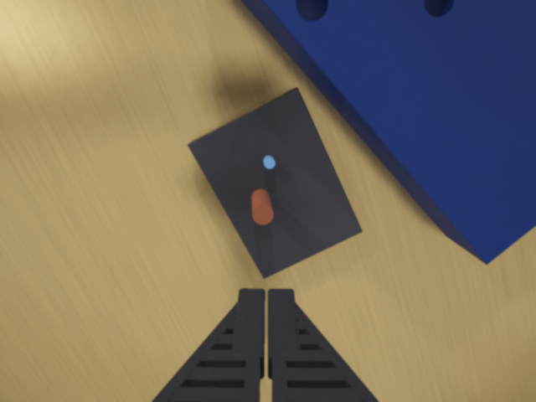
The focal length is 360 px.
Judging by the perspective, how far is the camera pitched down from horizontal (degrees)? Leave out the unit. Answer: 73
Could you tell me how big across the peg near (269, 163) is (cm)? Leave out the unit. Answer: 0.5
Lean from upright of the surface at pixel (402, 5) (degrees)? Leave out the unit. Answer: 90
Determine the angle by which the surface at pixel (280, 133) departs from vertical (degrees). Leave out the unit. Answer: 90
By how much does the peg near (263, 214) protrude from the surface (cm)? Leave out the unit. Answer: 2.4
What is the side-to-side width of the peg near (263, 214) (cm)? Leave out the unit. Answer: 0.8
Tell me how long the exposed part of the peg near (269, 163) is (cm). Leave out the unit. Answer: 0.6
